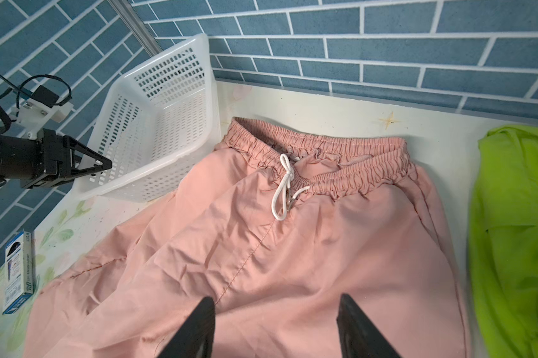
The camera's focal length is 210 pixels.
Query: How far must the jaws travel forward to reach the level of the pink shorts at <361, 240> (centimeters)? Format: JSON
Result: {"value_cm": 14.9}
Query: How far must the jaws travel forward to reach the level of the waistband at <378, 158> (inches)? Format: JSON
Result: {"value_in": 7.7}
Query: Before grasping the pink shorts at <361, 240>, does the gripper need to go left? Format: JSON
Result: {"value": false}
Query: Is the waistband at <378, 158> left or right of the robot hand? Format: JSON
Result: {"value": "right"}
